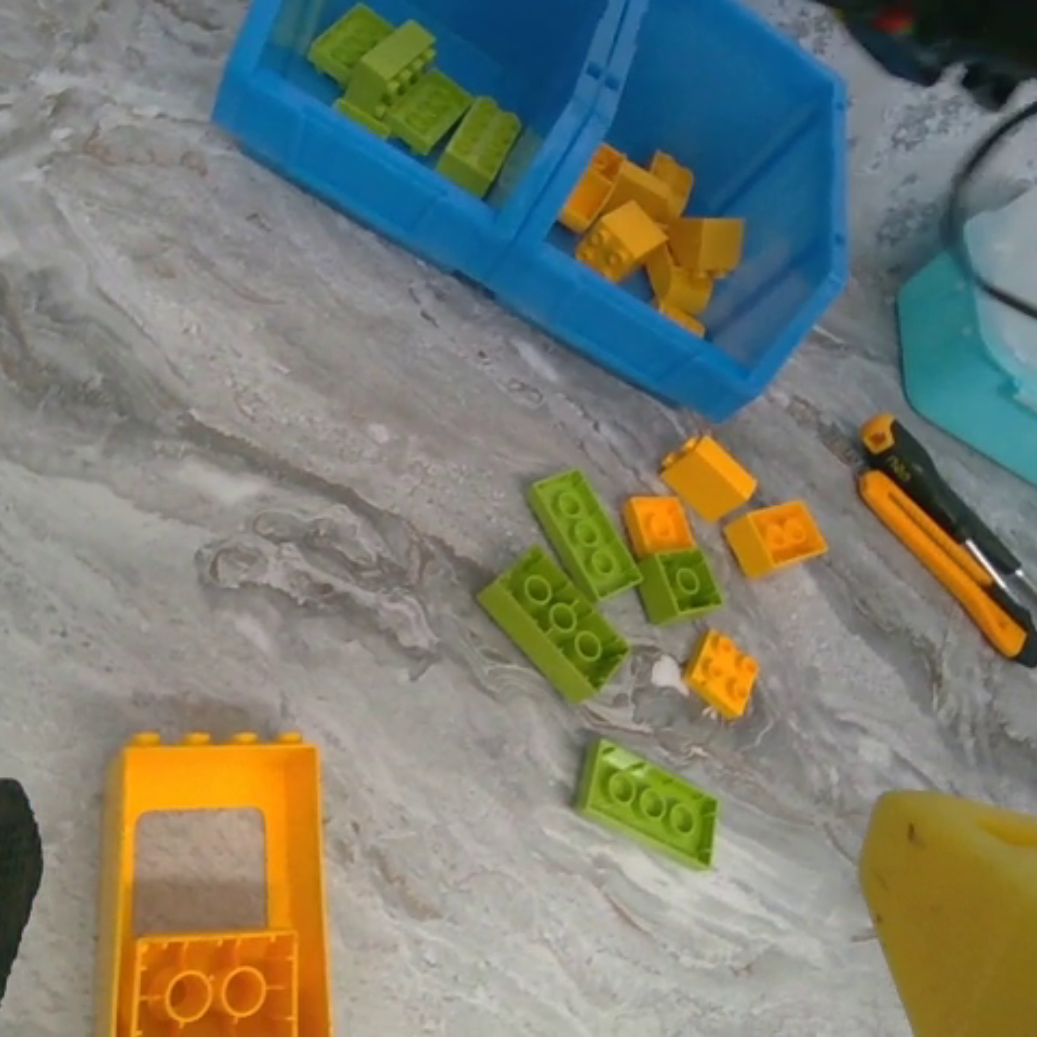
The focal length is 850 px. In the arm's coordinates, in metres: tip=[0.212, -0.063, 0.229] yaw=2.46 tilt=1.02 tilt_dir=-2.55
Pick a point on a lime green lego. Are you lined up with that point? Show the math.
Lime green lego: pixel (571, 513)
Spot straight below the gripper: (162, 932)
Error right in the picture ≈ 0.169 m
Error up in the picture ≈ 0.190 m
Picture right, in the arm's axes = (cos(yaw), sin(yaw)) = (cos(2.46), sin(2.46)) = (-0.777, 0.630)
Picture up, in the arm's axes = (-sin(yaw), cos(yaw)) = (-0.630, -0.777)
Move = error right × picture right + error up × picture up = 0.169 × (-0.777, 0.630) + 0.190 × (-0.630, -0.777) = (-0.251, -0.041) m
New position = tip + move = (0.212, -0.063) + (-0.251, -0.041) = (-0.039, -0.104) m
Distance to move = √((-0.251)² + (-0.041)²) = 0.254 m
Lined up (within 0.02 m)? 0.254 ≥ 0.02, so no
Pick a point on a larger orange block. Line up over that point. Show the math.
Larger orange block: pixel (171, 984)
Spot straight below the gripper: (162, 932)
Error right in the picture ≈ 0.004 m
Error up in the picture ≈ -0.013 m
Picture right, in the arm's axes = (cos(yaw), sin(yaw)) = (cos(2.46), sin(2.46)) = (-0.777, 0.630)
Picture up, in the arm's axes = (-sin(yaw), cos(yaw)) = (-0.630, -0.777)
Move = error right × picture right + error up × picture up = 0.004 × (-0.777, 0.630) + (-0.013) × (-0.630, -0.777) = (0.005, 0.013) m
New position = tip + move = (0.212, -0.063) + (0.005, 0.013) = (0.217, -0.050) m
Distance to move = √(0.005² + 0.013²) = 0.014 m
Lined up before the move (within 0.02 m)? 0.014 < 0.02, so yes
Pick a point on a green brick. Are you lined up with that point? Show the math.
Green brick: pixel (532, 599)
Spot straight below the gripper: (162, 932)
Error right in the picture ≈ 0.135 m
Error up in the picture ≈ 0.132 m
Picture right, in the arm's axes = (cos(yaw), sin(yaw)) = (cos(2.46), sin(2.46)) = (-0.777, 0.630)
Picture up, in the arm's axes = (-sin(yaw), cos(yaw)) = (-0.630, -0.777)
Move = error right × picture right + error up × picture up = 0.135 × (-0.777, 0.630) + 0.132 × (-0.630, -0.777) = (-0.188, -0.018) m
New position = tip + move = (0.212, -0.063) + (-0.188, -0.018) = (0.024, -0.081) m
Distance to move = √((-0.188)² + (-0.018)²) = 0.189 m
Lined up (within 0.02 m)? 0.189 ≥ 0.02, so no
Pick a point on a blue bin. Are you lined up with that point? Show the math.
Blue bin: pixel (618, 74)
Spot straight below the gripper: (162, 932)
Error right in the picture ≈ 0.144 m
Error up in the picture ≈ 0.370 m
Picture right, in the arm's axes = (cos(yaw), sin(yaw)) = (cos(2.46), sin(2.46)) = (-0.777, 0.630)
Picture up, in the arm's axes = (-sin(yaw), cos(yaw)) = (-0.630, -0.777)
Move = error right × picture right + error up × picture up = 0.144 × (-0.777, 0.630) + 0.370 × (-0.630, -0.777) = (-0.345, -0.197) m
New position = tip + move = (0.212, -0.063) + (-0.345, -0.197) = (-0.133, -0.260) m
Distance to move = √((-0.345)² + (-0.197)²) = 0.397 m
Lined up (within 0.02 m)? 0.397 ≥ 0.02, so no
